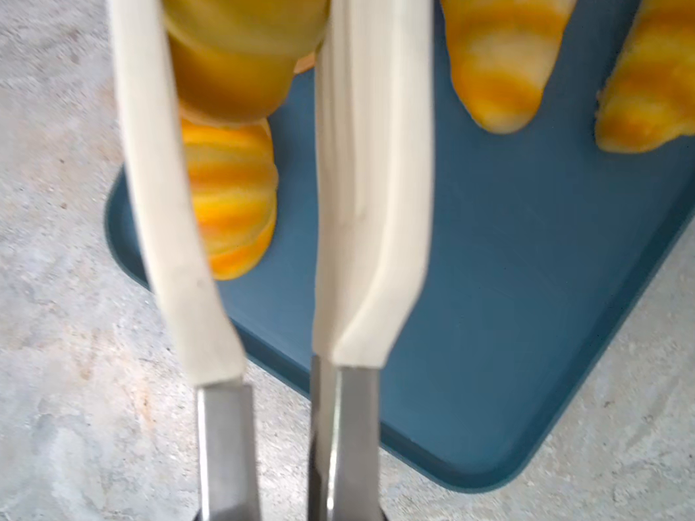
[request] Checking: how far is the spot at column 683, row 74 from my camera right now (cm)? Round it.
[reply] 23
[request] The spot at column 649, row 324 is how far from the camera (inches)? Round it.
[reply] 11
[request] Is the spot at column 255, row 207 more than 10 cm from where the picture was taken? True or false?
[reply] true
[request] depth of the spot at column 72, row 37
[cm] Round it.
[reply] 24
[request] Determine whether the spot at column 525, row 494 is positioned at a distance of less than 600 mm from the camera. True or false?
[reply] true
